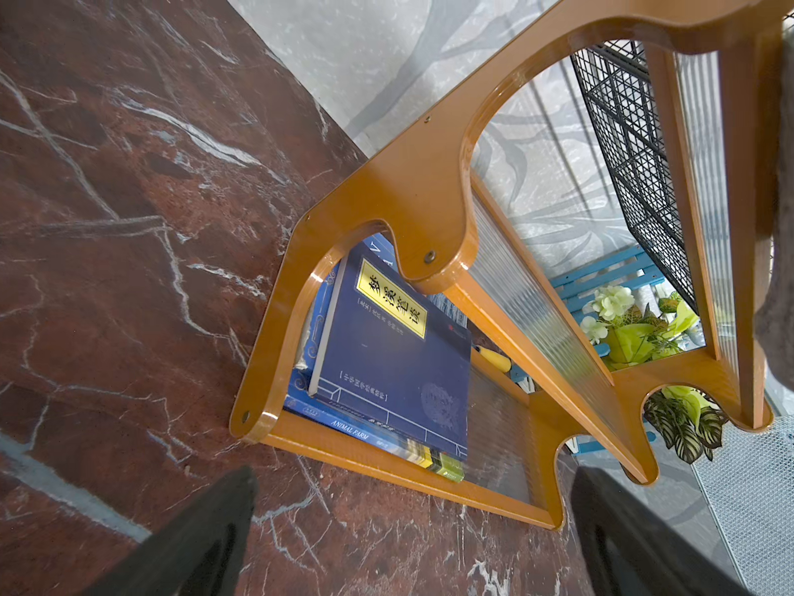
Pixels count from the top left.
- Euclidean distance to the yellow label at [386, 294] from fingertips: 0.210 m
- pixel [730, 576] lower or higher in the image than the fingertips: lower
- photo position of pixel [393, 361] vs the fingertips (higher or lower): higher
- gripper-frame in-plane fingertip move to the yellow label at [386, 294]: 0.023 m left, 0.045 m down
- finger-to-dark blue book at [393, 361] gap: 0.185 m
